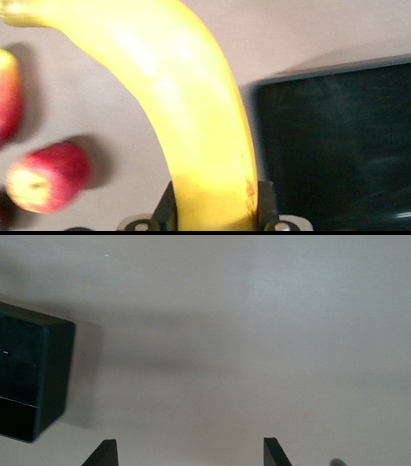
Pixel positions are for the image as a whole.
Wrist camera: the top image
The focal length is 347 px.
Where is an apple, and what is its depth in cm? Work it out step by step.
Location: (47, 175)
Edge pixels: (36, 150), (62, 208)
Size in pixels = √((62 − 36)² + (208 − 150)²) = 64 px
Real size ≈ 6.6 cm
Distance from the camera = focal length × real size / size in pixels = 347 × 6.6 / 64 = 35.8 cm
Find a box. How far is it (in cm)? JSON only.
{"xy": [399, 158], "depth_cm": 36.4}
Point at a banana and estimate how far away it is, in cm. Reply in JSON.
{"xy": [176, 95], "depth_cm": 12.0}
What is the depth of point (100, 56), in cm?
12.7
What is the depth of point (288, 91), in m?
0.367
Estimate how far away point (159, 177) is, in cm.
40.1
